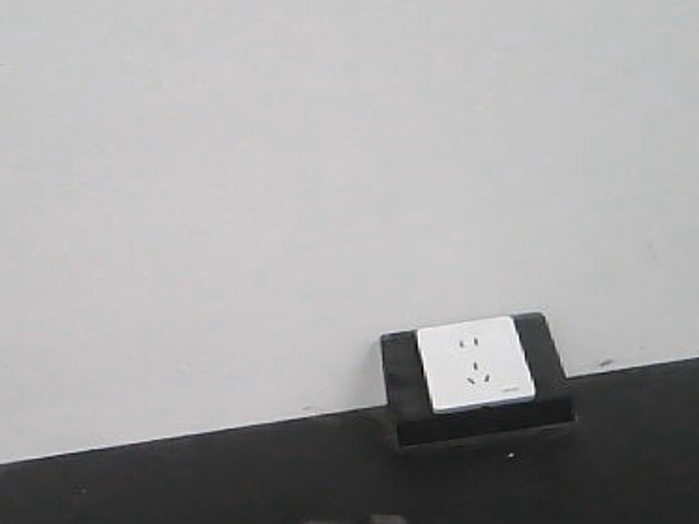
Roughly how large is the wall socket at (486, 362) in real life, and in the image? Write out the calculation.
Physical span ≈ 8.7 cm
Edge pixels: (423, 372), (525, 356)
Span in pixels = sqrt((525 - 423)^2 + (372 - 356)^2) = 103 px
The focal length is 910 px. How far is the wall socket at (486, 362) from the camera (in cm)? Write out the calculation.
Distance = focal length * physical span / span in pixels = 910 * 8.7 / 103 = 76.9 cm
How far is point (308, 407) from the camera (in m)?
0.83
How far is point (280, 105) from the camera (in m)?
0.72
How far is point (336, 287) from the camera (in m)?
0.79
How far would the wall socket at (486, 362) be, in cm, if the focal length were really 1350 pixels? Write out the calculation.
Distance = focal length * physical span / span in pixels = 1350 * 8.7 / 103 = 114.0 cm
